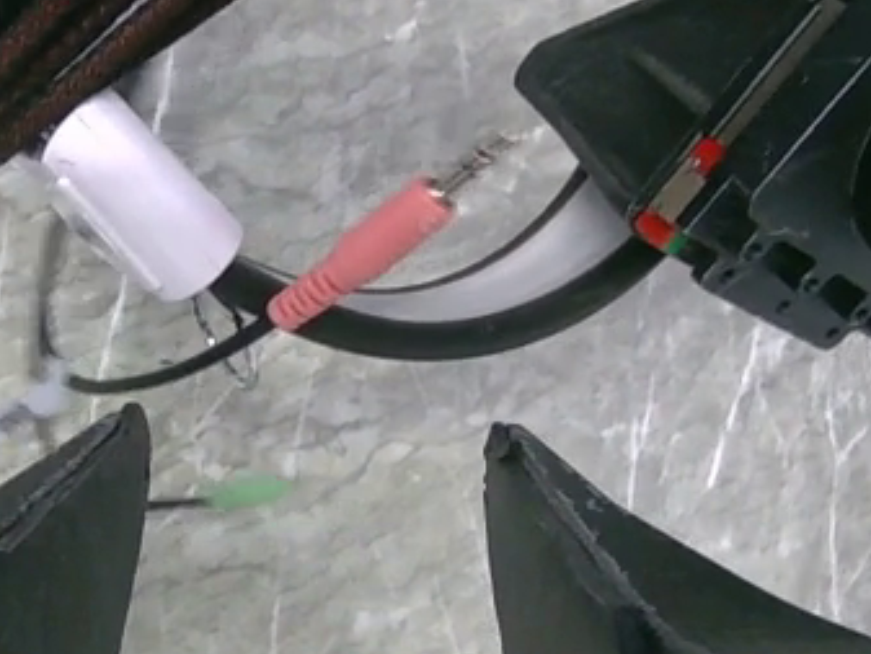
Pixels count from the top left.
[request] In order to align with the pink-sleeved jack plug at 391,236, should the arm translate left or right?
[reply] right
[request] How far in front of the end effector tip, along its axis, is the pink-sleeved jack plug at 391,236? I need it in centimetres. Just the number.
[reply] 3.3
